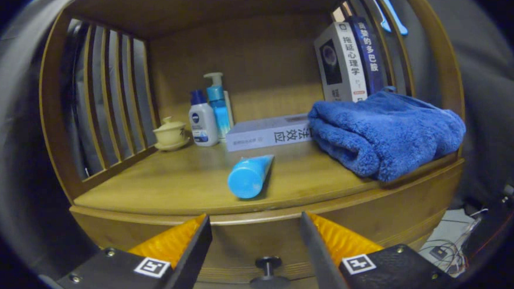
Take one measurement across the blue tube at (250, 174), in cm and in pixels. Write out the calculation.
True size ≈ 3.0 cm
Endpoints: (233, 167), (265, 180)
Apparent size = √((265 - 233)² + (180 - 167)²) = 35 px
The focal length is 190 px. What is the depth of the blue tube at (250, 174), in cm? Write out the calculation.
Distance from the camera = focal length · true size / apparent size = 190 · 3.0 / 35 = 16.3 cm
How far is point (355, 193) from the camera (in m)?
0.156
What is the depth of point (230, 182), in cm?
16.6
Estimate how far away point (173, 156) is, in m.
0.366
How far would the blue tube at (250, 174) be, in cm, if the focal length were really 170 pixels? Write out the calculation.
Distance from the camera = focal length · true size / apparent size = 170 · 3.0 / 35 = 14.6 cm
